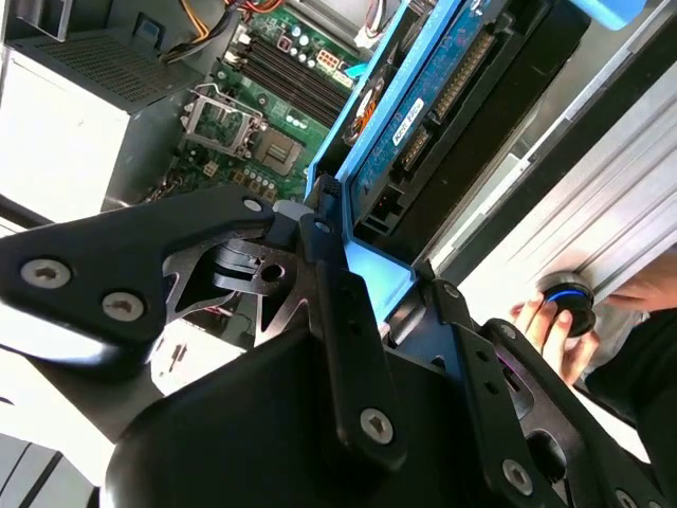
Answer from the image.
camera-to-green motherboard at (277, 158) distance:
0.429 m
